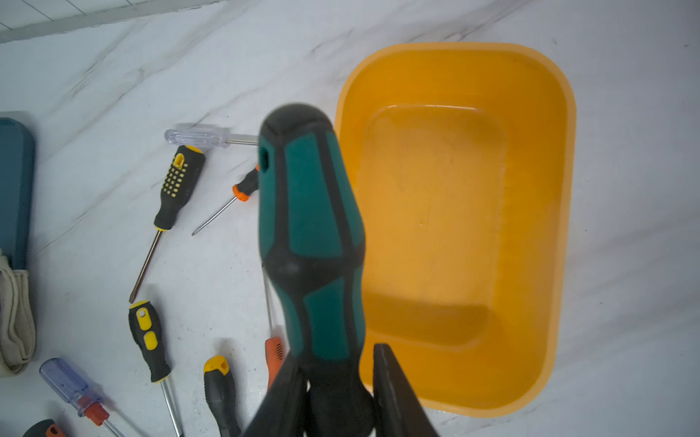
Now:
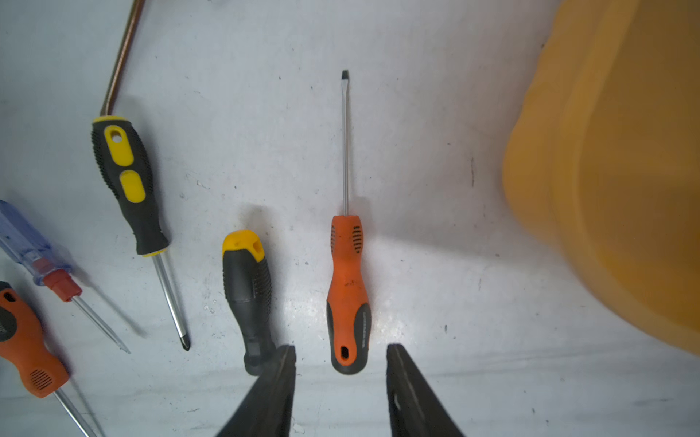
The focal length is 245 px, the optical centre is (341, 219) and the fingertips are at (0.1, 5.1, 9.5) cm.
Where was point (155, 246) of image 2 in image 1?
[162, 374]
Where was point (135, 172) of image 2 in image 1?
[152, 332]
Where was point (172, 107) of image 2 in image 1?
[173, 287]
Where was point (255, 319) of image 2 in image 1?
[224, 412]
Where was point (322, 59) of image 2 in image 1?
[251, 257]
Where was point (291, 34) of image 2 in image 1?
[235, 247]
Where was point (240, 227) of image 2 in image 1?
[214, 352]
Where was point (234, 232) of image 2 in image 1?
[210, 358]
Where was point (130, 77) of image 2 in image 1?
[149, 273]
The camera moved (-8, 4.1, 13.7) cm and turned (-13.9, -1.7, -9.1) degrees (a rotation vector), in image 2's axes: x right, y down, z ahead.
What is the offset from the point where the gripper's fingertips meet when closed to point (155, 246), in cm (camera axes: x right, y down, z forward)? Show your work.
Match in image 1: (162, 374)
Lens distortion: small, but non-square pixels can throw off triangulation
Depth by eye: about 16.5 cm
Right of the camera = (x - centre x) * depth / focal length = (155 - 341) * 16.5 / 245 = -12.5 cm
Down from the camera = (y - centre y) * depth / focal length = (246 - 219) * 16.5 / 245 = 1.8 cm
From the fingertips = (right, down, depth) - fingertips = (-12.5, 1.8, 16.5) - (0.1, 5.1, 9.5) = (-12.6, -3.3, 7.0) cm
If I closed now, would that point be between the fingertips? no
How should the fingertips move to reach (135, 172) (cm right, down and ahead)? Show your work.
Match in image 1: (152, 332)
Lens distortion: small, but non-square pixels can throw off triangulation
Depth by eye: about 15.3 cm
Right of the camera: about -12.9 cm
Down from the camera: about -2.7 cm
From the fingertips = (right, down, depth) - fingertips = (-12.9, -2.7, 15.3) - (0.1, 5.1, 9.5) = (-13.0, -7.8, 5.8) cm
If I closed now, would that point be between the fingertips? no
